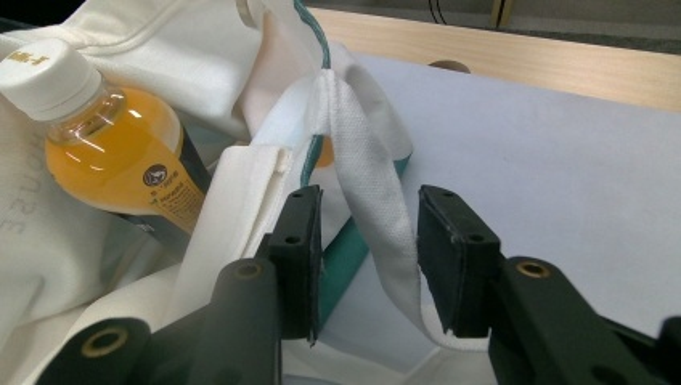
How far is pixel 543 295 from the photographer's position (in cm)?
6.2

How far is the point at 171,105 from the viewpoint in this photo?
8.07 inches

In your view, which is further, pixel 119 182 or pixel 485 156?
pixel 485 156

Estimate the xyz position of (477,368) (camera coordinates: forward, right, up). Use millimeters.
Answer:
(191, 76, -97)

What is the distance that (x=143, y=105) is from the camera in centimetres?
16.1

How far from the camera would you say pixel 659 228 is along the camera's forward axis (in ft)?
0.721

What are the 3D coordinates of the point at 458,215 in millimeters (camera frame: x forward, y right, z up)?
(85, 29, -6)

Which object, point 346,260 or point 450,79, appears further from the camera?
point 450,79

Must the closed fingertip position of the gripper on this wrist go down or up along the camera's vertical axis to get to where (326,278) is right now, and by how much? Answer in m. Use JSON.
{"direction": "down", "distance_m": 0.047}

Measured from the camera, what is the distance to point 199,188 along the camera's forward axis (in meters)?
0.191

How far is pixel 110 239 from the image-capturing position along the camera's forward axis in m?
0.222

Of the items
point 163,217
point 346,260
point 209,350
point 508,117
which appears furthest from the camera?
point 508,117

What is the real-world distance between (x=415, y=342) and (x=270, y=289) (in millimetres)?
169

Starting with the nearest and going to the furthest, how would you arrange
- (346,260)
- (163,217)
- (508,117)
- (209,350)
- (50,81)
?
(209,350) < (50,81) < (163,217) < (346,260) < (508,117)

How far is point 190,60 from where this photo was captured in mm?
201

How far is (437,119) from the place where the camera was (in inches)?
11.77

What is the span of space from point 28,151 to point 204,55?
0.324 feet

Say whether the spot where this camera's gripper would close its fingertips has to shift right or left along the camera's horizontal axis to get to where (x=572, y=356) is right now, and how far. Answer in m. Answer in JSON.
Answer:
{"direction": "right", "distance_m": 0.024}

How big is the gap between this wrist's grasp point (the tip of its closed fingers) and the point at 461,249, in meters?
0.042

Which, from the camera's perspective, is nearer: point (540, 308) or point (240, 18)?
point (540, 308)

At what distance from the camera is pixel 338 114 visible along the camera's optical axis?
0.099 meters

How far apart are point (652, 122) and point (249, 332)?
1.108 feet

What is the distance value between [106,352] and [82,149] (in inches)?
4.97

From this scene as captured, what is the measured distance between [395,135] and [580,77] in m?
0.214

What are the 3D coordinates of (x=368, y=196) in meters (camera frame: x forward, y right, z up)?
(0.102, 0.008, -0.001)

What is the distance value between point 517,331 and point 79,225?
22.0cm

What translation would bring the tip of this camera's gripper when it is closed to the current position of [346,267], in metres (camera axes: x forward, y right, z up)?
(0.111, -0.005, -0.041)
